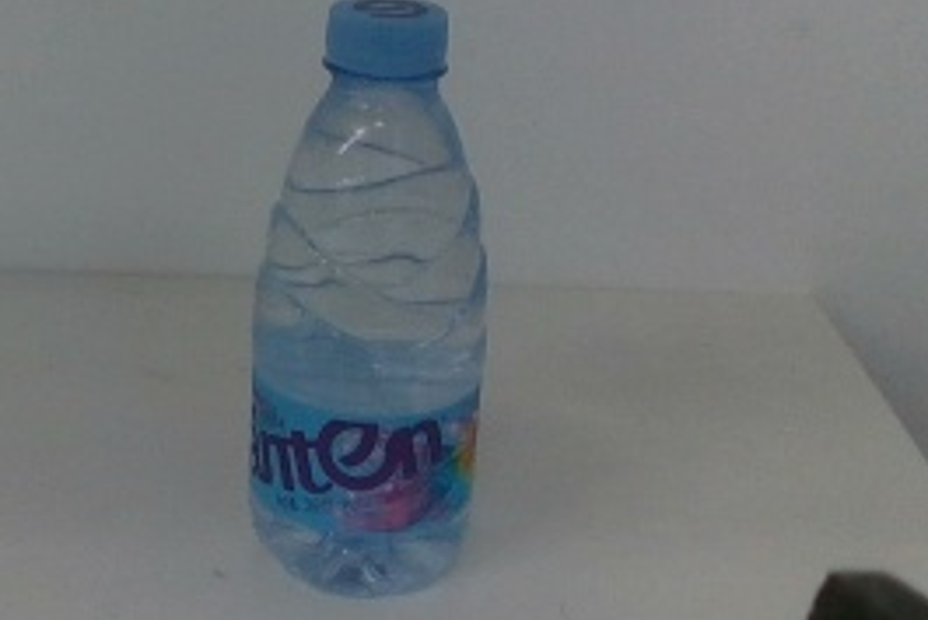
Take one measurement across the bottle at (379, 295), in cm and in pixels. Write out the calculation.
Real size ≈ 6.4 cm
Opposite edges: (258, 292), (485, 299)
Size in pixels = √((485 − 258)² + (299 − 292)²) = 227 px
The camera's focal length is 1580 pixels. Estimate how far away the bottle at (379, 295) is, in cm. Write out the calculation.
Distance from the camera = focal length × real size / size in pixels = 1580 × 6.4 / 227 = 44.5 cm
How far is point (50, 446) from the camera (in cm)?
53.6
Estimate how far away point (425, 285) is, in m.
0.43
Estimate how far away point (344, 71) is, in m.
0.42
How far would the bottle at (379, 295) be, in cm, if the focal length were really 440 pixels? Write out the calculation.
Distance from the camera = focal length × real size / size in pixels = 440 × 6.4 / 227 = 12.4 cm
